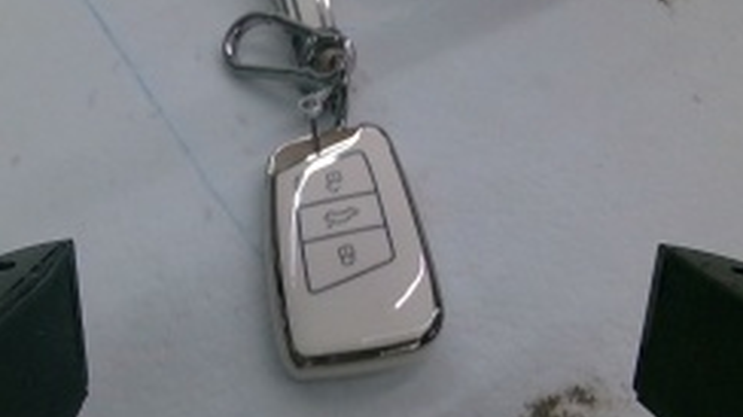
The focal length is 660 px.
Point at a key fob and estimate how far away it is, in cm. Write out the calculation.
Position in the image: (354, 287)
Edges: (273, 269), (421, 232)
Span in the image = √((421 - 273)² + (269 - 232)²) = 153 px
Physical span ≈ 3.9 cm
Depth = focal length × physical span / span in the image = 660 × 3.9 / 153 = 16.8 cm
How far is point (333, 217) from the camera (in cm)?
17.2
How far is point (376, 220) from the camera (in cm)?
17.1
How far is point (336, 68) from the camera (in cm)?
20.1
